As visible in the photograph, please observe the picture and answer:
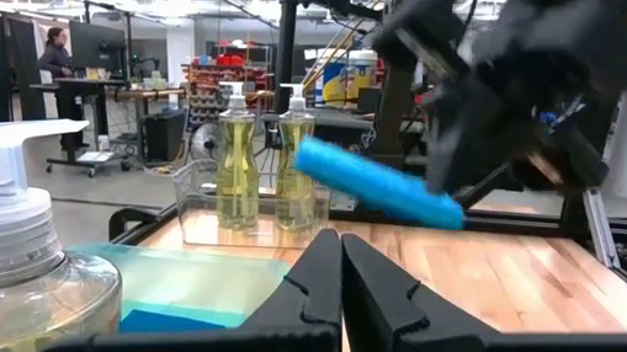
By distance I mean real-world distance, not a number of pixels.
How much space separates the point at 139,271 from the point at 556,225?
67.6cm

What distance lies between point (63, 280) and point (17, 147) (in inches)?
1.82

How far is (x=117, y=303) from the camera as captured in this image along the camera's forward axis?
5.78 inches

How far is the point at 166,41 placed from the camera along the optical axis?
462.8 centimetres

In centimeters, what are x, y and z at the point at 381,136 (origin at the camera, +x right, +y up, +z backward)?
(12.3, 7.3, -73.0)

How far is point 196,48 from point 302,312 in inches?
197.49

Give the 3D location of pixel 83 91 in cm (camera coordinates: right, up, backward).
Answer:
(-206.3, 75.5, -352.4)

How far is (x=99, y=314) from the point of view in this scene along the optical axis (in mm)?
136

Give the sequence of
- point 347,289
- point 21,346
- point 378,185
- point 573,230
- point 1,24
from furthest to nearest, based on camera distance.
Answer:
1. point 1,24
2. point 573,230
3. point 378,185
4. point 21,346
5. point 347,289

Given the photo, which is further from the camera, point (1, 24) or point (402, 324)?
point (1, 24)

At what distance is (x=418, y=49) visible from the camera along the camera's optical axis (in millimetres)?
265

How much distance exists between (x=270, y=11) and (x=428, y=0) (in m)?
4.62

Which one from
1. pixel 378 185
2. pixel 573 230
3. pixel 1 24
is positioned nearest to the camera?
pixel 378 185

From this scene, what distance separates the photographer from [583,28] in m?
0.22

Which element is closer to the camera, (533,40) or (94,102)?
(533,40)

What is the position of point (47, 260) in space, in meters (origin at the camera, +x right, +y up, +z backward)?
(-0.089, -0.028, -0.131)

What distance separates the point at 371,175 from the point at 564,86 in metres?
0.13

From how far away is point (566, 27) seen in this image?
0.23m

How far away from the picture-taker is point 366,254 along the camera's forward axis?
90 mm

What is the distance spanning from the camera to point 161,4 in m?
4.48

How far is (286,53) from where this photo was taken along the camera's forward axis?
45.00 inches

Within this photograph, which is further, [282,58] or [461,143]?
[282,58]

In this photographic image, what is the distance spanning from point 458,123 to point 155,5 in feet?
16.42
